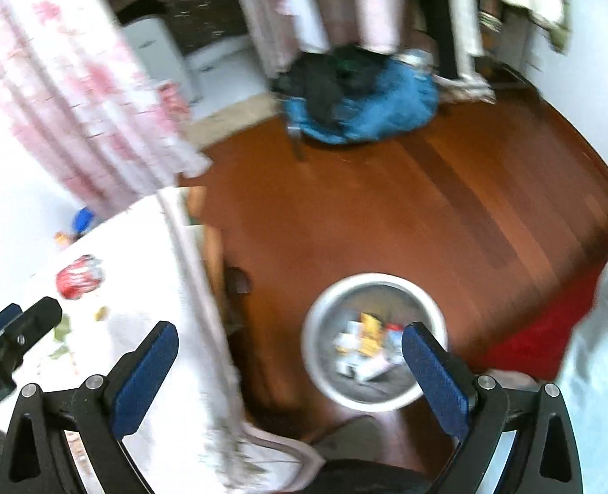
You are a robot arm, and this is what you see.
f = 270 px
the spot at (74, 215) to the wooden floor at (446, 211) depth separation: 246 millimeters
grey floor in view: false
